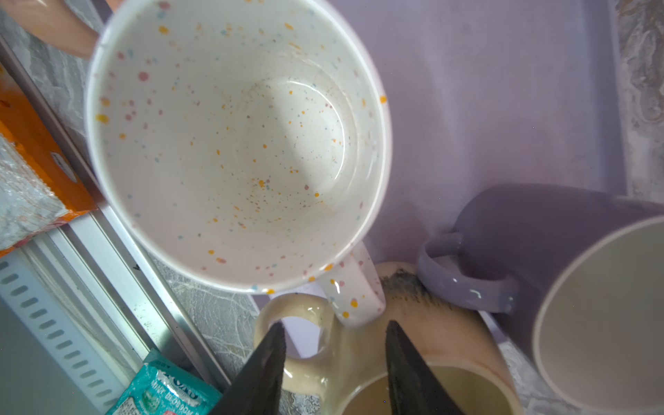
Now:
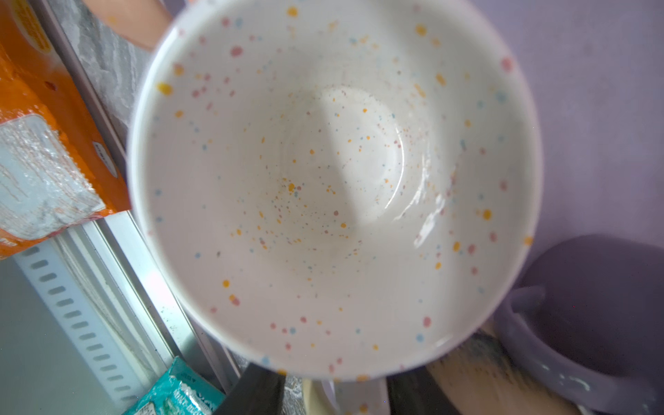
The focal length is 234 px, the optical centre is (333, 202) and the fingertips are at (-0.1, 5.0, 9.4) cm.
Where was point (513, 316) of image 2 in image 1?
[428, 258]
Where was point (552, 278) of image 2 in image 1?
[467, 225]
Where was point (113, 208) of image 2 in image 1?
[73, 208]
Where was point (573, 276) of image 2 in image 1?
[480, 219]
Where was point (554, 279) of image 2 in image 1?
[468, 226]
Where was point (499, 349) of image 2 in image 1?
[415, 282]
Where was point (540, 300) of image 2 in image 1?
[458, 244]
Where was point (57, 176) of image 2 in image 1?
[17, 185]
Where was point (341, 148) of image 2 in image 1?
[286, 131]
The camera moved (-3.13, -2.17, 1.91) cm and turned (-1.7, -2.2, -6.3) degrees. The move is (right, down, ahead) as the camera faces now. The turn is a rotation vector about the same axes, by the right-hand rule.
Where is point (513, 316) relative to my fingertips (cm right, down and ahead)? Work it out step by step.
Same point in image 1: (428, 258)
Lens distortion: small
Without the rotation = (428, 258) rotated by (1.7, 2.2, 6.3) degrees = (431, 262)
Disparity in x = 431 − 513 = -82 px
Pixels from centre = 431 − 333 = 98 px
Depth = (focal length × move right − pixels from centre × move ahead) ÷ disparity = (234 × (-3.13) − 98 × 1.91) ÷ (-82) = (-732.42 − 187.18) ÷ (-82) = -919.6 ÷ (-82) = 11.2 cm
Right of the camera ≈ 8.6 cm
Down from the camera ≈ 5.1 cm
Offset = (right, down, depth) − fingertips = (8.6, 5.1, 11.2) − (-0.1, 5.0, 9.4) = (8.7, 0.1, 1.8) cm
Would closing now pinch that exact spot? no
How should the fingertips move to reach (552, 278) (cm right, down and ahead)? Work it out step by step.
Same point in image 1: (467, 225)
Lens distortion: small
Without the rotation = (467, 225) rotated by (1.7, 2.2, 6.3) degrees = (476, 234)
Disparity in x = 476 − 552 = -76 px
Pixels from centre = 476 − 333 = 143 px
Depth = (focal length × move right − pixels from centre × move ahead) ÷ disparity = (234 × (-3.13) − 143 × 1.91) ÷ (-76) = (-732.42 − 273.13) ÷ (-76) = -1005.55 ÷ (-76) = 13.2 cm
Right of the camera ≈ 12.4 cm
Down from the camera ≈ 4.1 cm
Offset = (right, down, depth) − fingertips = (12.4, 4.1, 13.2) − (-0.1, 5.0, 9.4) = (12.5, -0.9, 3.8) cm
Would closing now pinch that exact spot? no
